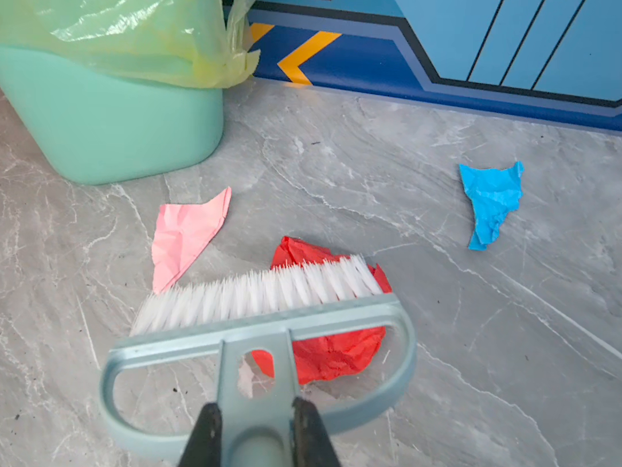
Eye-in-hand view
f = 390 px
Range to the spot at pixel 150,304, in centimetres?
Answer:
around 13.7 cm
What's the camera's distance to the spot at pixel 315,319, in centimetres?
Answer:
around 12.5 cm
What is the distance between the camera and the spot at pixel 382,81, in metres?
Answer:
around 0.501 m
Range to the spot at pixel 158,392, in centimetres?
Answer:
around 27.1 cm
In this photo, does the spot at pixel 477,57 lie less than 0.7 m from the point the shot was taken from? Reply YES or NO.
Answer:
YES
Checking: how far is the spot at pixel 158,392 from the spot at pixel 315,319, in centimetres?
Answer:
around 20.0 cm
